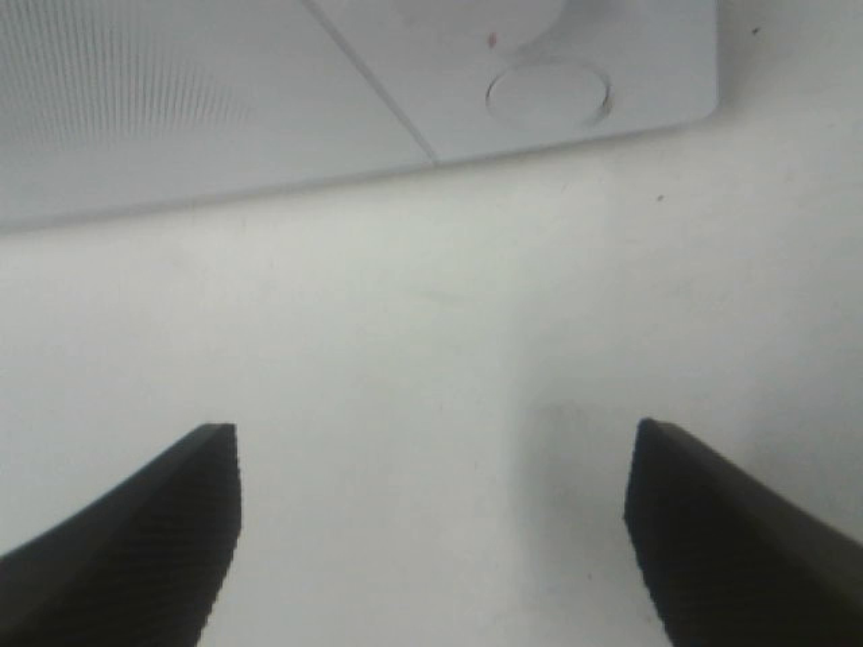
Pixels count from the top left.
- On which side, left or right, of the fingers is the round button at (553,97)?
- right
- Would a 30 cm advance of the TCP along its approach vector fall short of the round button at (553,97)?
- no
